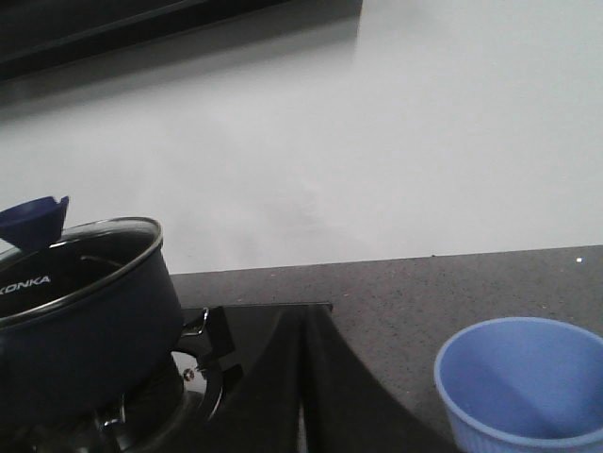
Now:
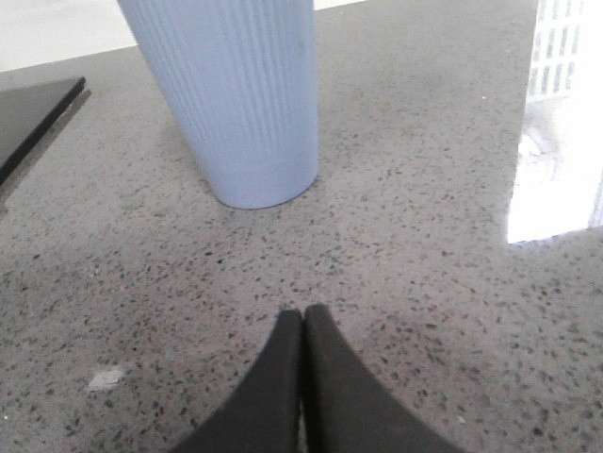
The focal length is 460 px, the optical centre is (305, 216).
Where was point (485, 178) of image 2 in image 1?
out of view
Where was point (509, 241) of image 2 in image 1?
out of view
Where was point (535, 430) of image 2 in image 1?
out of view
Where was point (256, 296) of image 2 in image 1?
out of view
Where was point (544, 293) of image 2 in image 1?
out of view
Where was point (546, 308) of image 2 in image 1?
out of view
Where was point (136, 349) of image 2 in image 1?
out of view
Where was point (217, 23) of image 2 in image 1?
out of view
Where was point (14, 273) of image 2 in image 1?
out of view
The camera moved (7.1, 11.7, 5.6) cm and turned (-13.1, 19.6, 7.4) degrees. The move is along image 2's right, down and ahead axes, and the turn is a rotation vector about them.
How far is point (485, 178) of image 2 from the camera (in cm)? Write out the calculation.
Same point in image 1: out of view, so can't triangulate
Estimated depth ≈ 21.6 cm
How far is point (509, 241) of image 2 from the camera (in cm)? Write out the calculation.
Same point in image 1: out of view, so can't triangulate
Estimated depth ≈ 18.1 cm
